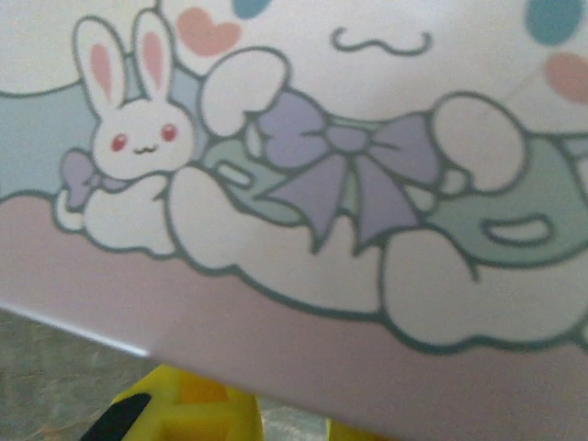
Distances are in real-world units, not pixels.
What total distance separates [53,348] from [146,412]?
0.432ft

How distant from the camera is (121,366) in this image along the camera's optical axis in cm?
14.7

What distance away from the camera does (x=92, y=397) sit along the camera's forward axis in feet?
0.491

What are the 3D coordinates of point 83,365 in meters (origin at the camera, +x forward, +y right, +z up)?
(0.152, -0.092, -0.063)

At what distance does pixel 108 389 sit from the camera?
14.8 cm

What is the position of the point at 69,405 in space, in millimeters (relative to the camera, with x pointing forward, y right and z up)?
(152, -98, -81)

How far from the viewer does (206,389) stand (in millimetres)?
65

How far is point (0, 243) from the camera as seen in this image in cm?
5.9

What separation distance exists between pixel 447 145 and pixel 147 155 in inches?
1.73

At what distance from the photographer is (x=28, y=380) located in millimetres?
158

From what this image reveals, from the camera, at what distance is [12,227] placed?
0.059 m

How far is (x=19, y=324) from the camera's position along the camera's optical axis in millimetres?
161

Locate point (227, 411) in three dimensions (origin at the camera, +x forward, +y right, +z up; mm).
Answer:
(58, -12, -32)

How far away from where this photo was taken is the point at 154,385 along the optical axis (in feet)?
0.211

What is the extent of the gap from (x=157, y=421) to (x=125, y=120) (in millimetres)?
47

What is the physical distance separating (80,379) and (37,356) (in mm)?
25
